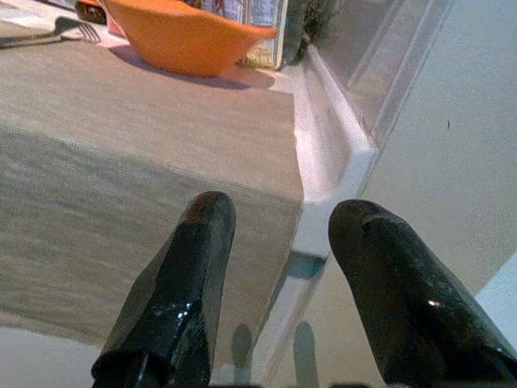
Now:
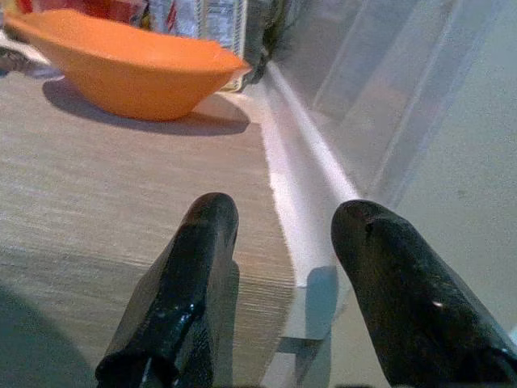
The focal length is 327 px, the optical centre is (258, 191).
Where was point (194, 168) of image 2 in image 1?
[229, 119]
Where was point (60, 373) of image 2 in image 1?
[113, 265]
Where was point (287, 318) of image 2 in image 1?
[296, 231]
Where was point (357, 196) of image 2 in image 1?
[364, 134]
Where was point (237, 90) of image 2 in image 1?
[277, 69]
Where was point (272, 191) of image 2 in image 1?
[296, 142]
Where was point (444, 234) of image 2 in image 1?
[434, 162]
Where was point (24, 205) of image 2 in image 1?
[96, 126]
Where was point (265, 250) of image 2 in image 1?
[282, 177]
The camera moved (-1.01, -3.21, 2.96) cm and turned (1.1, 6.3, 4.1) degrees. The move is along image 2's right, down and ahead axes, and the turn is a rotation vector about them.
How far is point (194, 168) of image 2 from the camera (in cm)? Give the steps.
Same point in image 1: (229, 119)
Lens distortion: small
With the camera's turn undone = (229, 119) rotated by (-1.1, -6.3, -4.1) degrees = (188, 128)
Disparity in y = 128 - 168 = -40 px
Pixels from centre = 128 - 191 = -63 px
Depth = (focal length * move down - pixels from centre * move ahead) / disparity = (327 * (-3.21) - (-63) * 2.96) / (-40) = (-1049.67 - (-186.48)) / (-40) = -863.19 / (-40) = 21.6 cm
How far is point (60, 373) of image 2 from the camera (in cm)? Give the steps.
Same point in image 1: (113, 265)
Lens distortion: small
With the camera's turn undone = (113, 265) rotated by (-1.1, -6.3, -4.1) degrees = (73, 288)
Disparity in y = 288 - 373 = -85 px
Pixels from centre = 288 - 191 = 97 px
Depth = (focal length * move down - pixels from centre * move ahead) / disparity = (327 * (-3.21) - 97 * 2.96) / (-85) = (-1049.67 - 287.12) / (-85) = -1336.79 / (-85) = 15.7 cm
